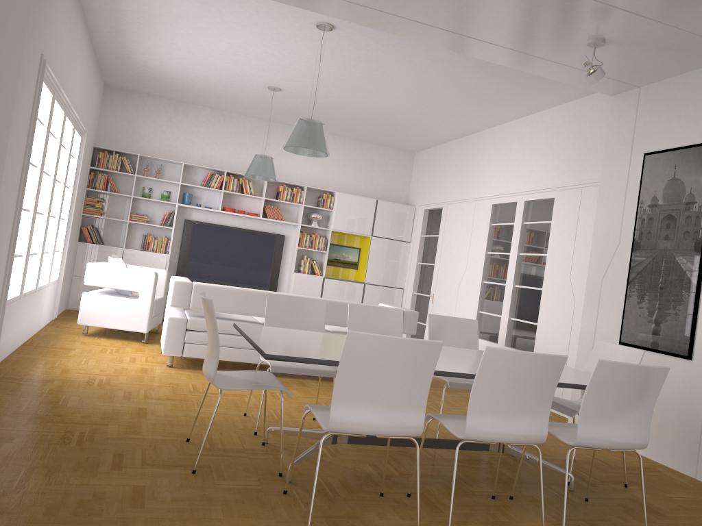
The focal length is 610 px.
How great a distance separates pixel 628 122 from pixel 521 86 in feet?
4.38

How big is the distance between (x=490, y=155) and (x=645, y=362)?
4104 mm

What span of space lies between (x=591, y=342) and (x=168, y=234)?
6622 millimetres

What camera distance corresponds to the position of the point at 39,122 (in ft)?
17.7

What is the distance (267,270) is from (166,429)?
631 cm

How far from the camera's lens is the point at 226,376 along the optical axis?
142 inches

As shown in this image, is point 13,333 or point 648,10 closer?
point 648,10

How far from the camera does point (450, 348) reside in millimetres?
4492

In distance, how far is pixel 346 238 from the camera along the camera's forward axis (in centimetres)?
1070

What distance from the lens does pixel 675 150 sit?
17.3ft

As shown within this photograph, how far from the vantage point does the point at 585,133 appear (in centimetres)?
672

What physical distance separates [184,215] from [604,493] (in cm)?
763

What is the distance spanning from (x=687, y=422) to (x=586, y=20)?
3.22 m

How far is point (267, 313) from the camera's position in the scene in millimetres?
4573

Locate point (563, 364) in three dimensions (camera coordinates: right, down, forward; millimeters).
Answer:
(1068, 571, 3049)

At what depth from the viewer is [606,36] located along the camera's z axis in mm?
4827

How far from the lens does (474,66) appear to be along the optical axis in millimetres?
6394

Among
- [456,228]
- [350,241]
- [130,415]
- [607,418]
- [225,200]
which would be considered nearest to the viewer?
[607,418]

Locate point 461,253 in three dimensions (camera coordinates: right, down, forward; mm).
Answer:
(1627, 41, 8987)

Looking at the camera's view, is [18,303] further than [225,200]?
No

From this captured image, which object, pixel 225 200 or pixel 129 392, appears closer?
pixel 129 392

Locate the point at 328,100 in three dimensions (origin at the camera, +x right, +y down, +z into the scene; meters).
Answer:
(-0.32, -2.10, 8.51)

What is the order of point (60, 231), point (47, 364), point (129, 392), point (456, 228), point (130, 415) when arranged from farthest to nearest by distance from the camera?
point (456, 228), point (60, 231), point (47, 364), point (129, 392), point (130, 415)
